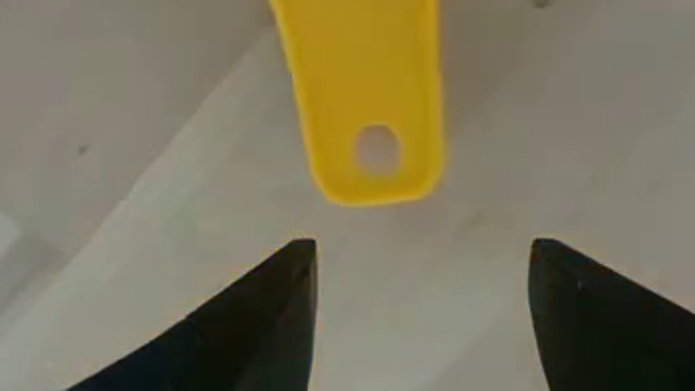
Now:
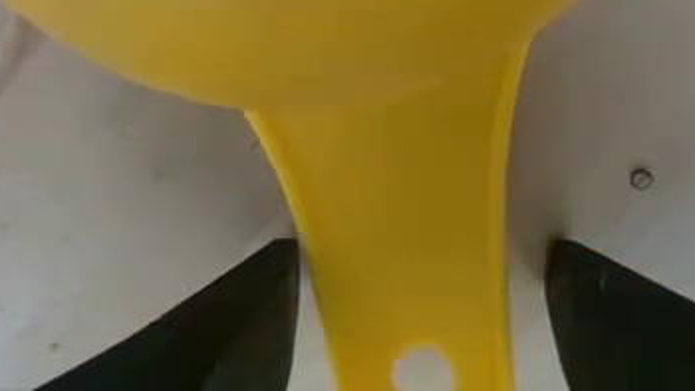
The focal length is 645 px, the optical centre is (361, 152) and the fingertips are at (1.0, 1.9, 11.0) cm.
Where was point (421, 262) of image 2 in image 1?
[370, 55]
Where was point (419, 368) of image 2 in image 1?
[372, 139]
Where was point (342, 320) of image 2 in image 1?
[311, 94]
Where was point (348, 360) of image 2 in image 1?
[317, 128]
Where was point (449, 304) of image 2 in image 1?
[392, 89]
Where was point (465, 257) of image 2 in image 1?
[406, 49]
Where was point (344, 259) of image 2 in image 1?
[311, 46]
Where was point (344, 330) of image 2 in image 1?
[313, 102]
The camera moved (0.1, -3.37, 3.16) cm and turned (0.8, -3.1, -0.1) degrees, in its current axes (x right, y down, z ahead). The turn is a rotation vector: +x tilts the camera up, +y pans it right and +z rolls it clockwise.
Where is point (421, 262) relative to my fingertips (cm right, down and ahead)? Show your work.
In image 1: (370, 55)
Lens distortion: small
Without the rotation = (370, 55) rotated by (-0.8, 3.1, 0.1) degrees = (405, 64)
Parallax in y = 64 - 262 = -198 px
Pixels from centre = 64 - 152 = -88 px
Depth = (focal length · move down - pixels from centre · move ahead) / parallax = (645 · (-3.37) - (-88) · 3.16) / (-198) = (-2173.65 - (-278.08)) / (-198) = -1895.57 / (-198) = 9.6 cm
Right of the camera = (x - centre x) · depth / focal length = (421 - 361) · 9.6 / 645 = 0.9 cm
Down from the camera = (y - centre y) · depth / focal length = (262 - 152) · 9.6 / 645 = 1.6 cm
From the fingertips = (right, down, depth) - fingertips = (0.9, 1.6, 9.6) - (1.0, 1.9, 11.0) = (-0.1, -0.3, -1.4) cm
If I closed now, would that point be between the fingertips? yes
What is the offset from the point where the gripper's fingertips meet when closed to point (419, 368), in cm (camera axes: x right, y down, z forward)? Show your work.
In image 1: (372, 139)
Lens distortion: small
Without the rotation = (372, 139) rotated by (-0.8, 3.1, 0.1) degrees = (407, 148)
Parallax in y = 148 - 368 = -220 px
Pixels from centre = 148 - 152 = -4 px
Depth = (focal length · move down - pixels from centre · move ahead) / parallax = (645 · (-3.37) - (-4) · 3.16) / (-220) = (-2173.65 - (-12.64)) / (-220) = -2161.01 / (-220) = 9.8 cm
Right of the camera = (x - centre x) · depth / focal length = (419 - 361) · 9.8 / 645 = 0.9 cm
Down from the camera = (y - centre y) · depth / focal length = (368 - 152) · 9.8 / 645 = 3.3 cm
From the fingertips = (right, down, depth) - fingertips = (0.9, 3.3, 9.8) - (1.0, 1.9, 11.0) = (-0.1, 1.4, -1.2) cm
If I closed now, would that point be between the fingertips? yes
